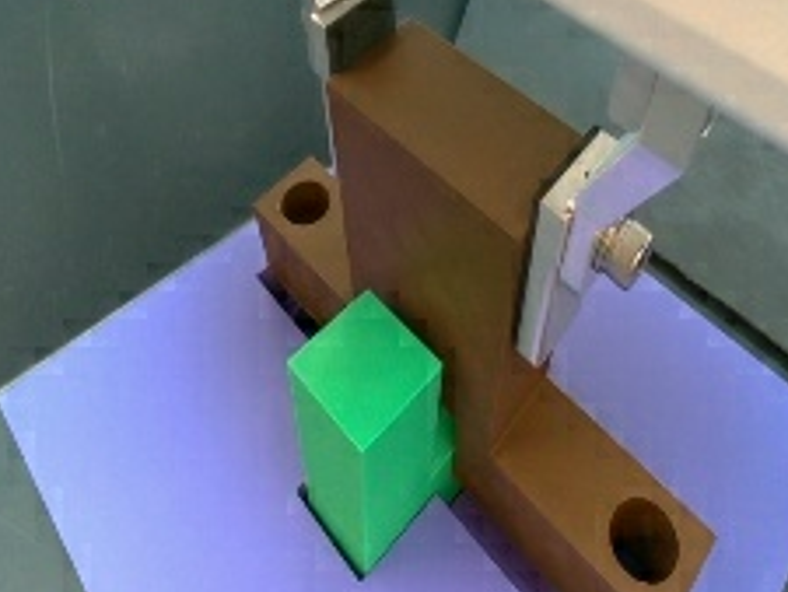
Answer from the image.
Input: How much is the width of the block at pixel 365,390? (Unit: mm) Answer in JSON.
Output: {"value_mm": 38}
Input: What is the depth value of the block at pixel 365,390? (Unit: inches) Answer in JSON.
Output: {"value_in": 5.6}
